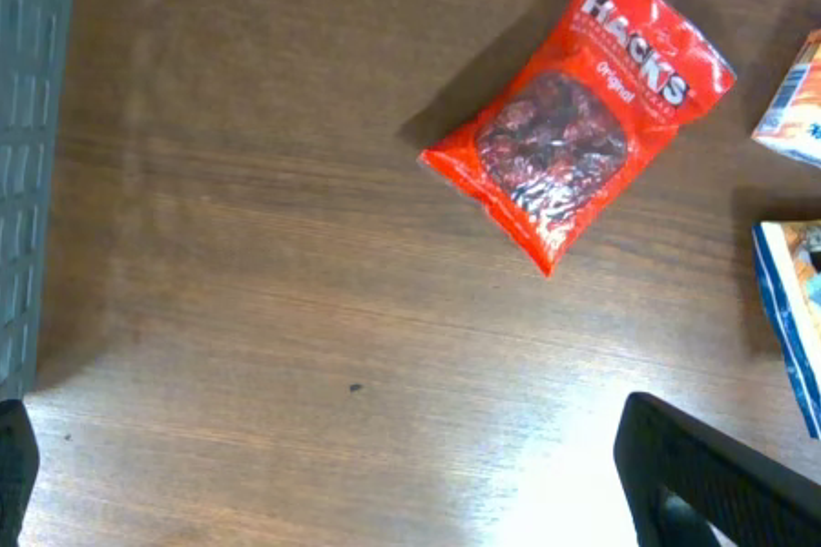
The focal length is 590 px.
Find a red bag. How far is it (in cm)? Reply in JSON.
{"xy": [626, 75], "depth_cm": 35.1}
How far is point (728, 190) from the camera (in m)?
0.39
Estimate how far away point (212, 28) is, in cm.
37.8
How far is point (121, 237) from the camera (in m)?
0.40
